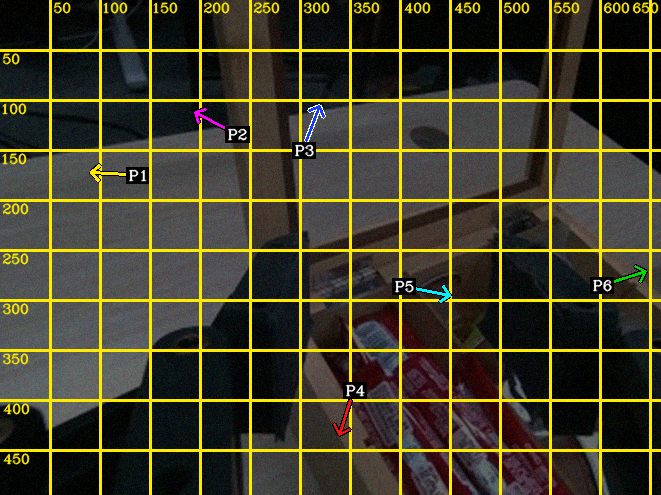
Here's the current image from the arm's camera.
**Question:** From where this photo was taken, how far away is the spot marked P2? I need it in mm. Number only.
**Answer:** 1131

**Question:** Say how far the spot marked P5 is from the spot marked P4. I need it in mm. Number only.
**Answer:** 119

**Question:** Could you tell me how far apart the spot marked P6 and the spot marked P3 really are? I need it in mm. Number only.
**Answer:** 363

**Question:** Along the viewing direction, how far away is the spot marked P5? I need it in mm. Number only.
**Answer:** 274

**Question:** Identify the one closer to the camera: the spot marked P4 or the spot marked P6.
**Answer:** spot marked P4

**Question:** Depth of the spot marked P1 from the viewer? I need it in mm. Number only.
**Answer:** 384

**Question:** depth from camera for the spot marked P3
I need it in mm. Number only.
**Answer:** 205

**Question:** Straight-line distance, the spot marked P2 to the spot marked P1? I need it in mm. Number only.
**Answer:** 806

